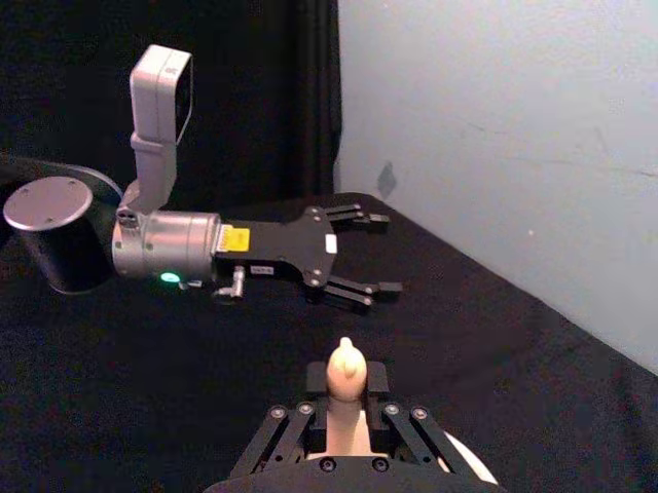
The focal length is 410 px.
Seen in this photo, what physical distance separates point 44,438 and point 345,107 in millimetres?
775

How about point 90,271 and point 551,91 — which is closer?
point 90,271

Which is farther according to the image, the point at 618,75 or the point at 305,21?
the point at 305,21

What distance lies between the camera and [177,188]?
894 mm

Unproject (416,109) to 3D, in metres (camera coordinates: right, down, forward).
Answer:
(0.147, -0.225, 0.658)

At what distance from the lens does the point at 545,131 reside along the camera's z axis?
453 mm

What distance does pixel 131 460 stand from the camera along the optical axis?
289 mm

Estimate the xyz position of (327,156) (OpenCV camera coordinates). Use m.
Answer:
(0.001, -0.211, 0.946)

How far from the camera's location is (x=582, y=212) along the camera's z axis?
43.0 cm

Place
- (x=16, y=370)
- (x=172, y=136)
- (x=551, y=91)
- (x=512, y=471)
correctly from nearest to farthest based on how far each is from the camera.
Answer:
(x=172, y=136), (x=512, y=471), (x=16, y=370), (x=551, y=91)

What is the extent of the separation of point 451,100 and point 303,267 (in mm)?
403

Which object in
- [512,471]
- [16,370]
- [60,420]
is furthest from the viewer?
[16,370]

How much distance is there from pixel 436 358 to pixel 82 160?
2.565 ft

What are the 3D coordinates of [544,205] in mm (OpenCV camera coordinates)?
(255, -48, 472)

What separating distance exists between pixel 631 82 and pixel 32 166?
1.717 feet

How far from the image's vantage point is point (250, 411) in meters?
0.338

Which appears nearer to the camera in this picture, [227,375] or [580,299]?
[227,375]

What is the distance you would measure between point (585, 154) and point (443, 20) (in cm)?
28.8

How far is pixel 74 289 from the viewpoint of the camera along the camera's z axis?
319 millimetres

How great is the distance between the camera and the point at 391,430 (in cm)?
12.8

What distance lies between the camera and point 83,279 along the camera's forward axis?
0.314 meters

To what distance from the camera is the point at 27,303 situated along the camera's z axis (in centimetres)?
45.2

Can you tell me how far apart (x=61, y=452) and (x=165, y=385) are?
8.7 centimetres
